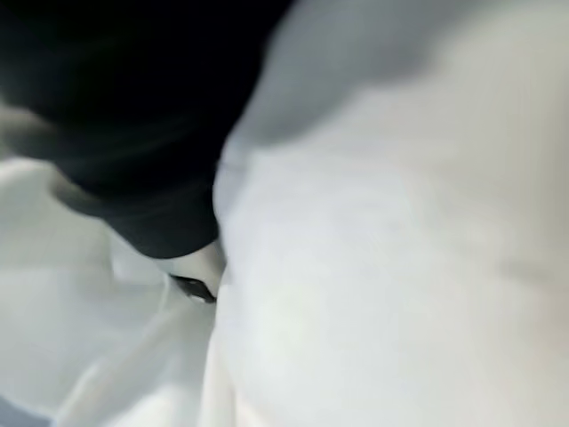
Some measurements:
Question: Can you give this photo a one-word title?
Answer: Whiteness

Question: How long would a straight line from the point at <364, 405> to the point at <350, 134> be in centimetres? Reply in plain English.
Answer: As the crow flies, the point at <364, 405> to the point at <350, 134> is 7 centimetres.

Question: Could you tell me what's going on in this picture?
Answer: It's a blurry close-up filled mostly with pale, soft-looking material that seems to be fabric. A dark, rounded shape comes in from the top left, with a small pale section and a dark patch at its lower end. A grey shadow falls across the top of the pale surface on the right.

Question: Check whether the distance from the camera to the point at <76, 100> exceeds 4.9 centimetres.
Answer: yes

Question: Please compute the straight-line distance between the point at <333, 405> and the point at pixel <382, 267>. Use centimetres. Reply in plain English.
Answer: As the crow flies, the point at <333, 405> to the point at pixel <382, 267> is 4 centimetres.

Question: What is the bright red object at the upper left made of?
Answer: The object at the upper left is black rather than red, and its material isn't clear from this blurry view.

